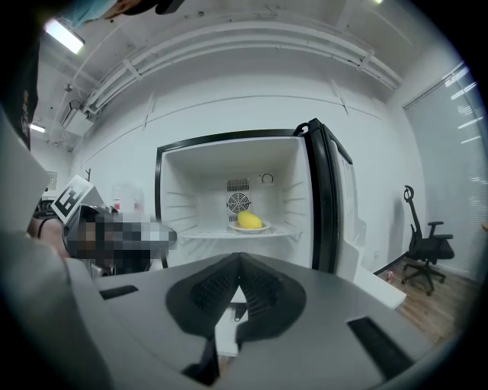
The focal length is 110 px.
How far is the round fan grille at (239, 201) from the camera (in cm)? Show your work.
Real size ≈ 8.3 cm
Endpoints: (228, 208), (247, 197)
Apparent size = √((247 − 228)² + (208 − 197)²) = 22 px
Distance from the camera = focal length × real size / apparent size = 110 × 8.3 / 22 = 41.5 cm
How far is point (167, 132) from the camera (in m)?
0.977
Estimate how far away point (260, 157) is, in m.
0.331
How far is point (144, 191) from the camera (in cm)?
94.6
